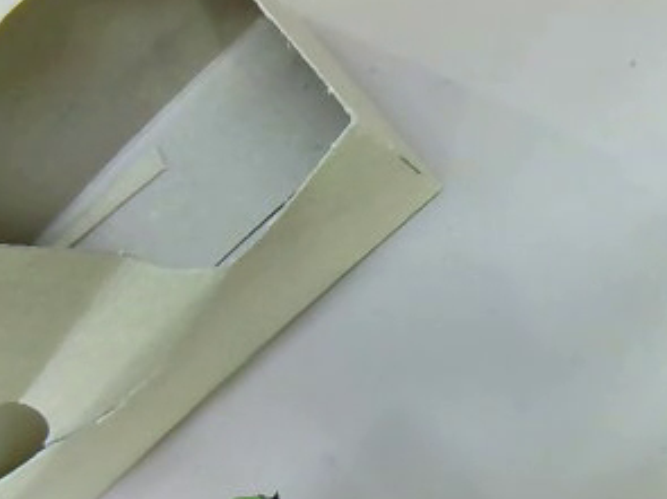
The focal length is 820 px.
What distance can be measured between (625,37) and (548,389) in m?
0.11

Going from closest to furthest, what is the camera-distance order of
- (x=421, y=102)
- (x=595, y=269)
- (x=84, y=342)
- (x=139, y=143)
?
(x=84, y=342), (x=595, y=269), (x=421, y=102), (x=139, y=143)

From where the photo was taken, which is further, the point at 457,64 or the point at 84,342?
the point at 457,64

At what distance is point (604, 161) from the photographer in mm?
228

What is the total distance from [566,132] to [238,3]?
109 millimetres

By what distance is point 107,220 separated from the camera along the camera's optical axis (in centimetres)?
27.8

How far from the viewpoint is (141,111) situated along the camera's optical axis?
0.869ft

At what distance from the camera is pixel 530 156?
0.23m

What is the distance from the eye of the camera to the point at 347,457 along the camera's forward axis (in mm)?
242

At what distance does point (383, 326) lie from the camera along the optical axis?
0.24m

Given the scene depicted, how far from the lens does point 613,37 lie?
0.23 metres

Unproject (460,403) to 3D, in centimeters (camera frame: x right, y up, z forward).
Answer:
(3.6, -4.5, 23.3)

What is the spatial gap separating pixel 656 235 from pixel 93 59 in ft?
0.55

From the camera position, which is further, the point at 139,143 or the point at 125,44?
the point at 139,143

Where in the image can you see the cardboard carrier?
(93, 263)

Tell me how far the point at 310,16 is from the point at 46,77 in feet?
0.29

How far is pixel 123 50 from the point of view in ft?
0.76

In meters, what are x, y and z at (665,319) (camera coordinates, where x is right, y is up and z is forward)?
(0.093, -0.019, 0.217)
